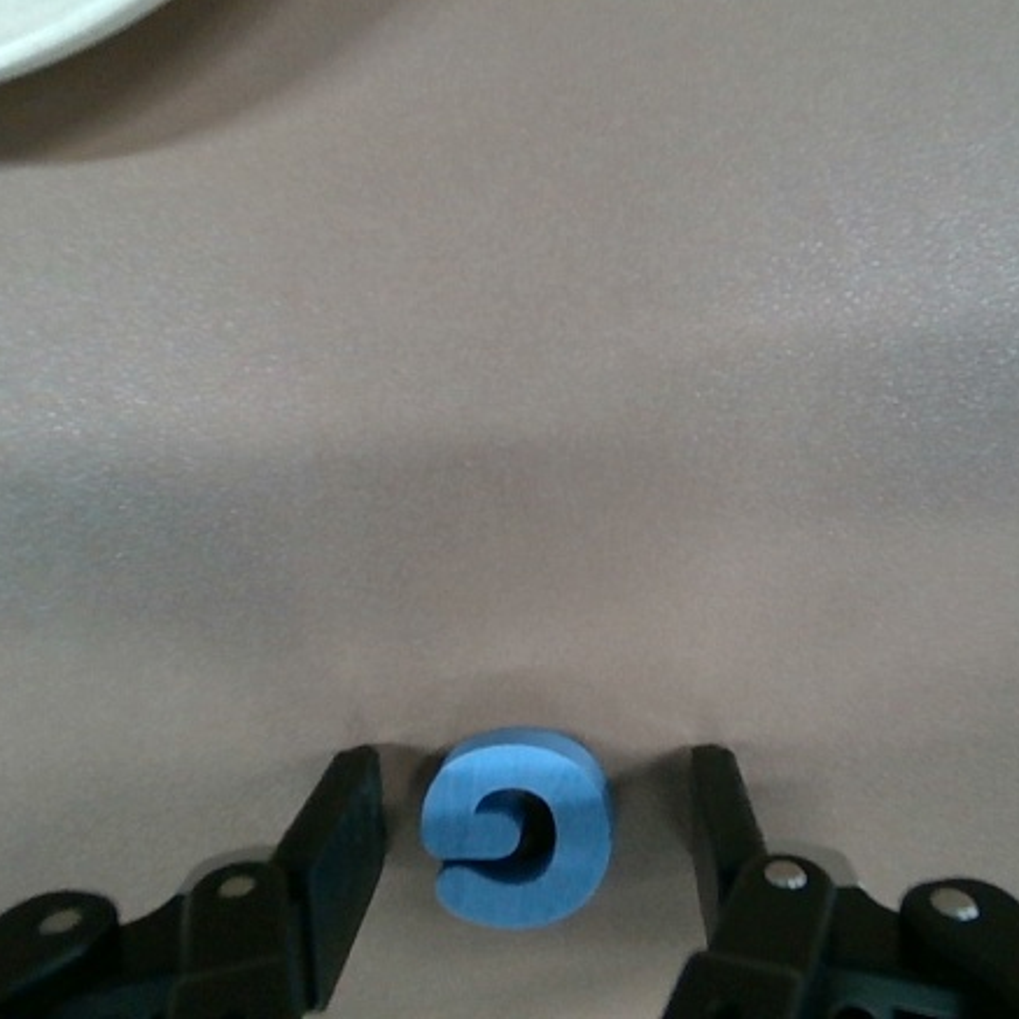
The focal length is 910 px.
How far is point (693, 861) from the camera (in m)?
0.149
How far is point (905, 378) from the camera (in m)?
0.149
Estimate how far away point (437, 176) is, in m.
0.149
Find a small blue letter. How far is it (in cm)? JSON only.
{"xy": [516, 819], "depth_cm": 14.8}
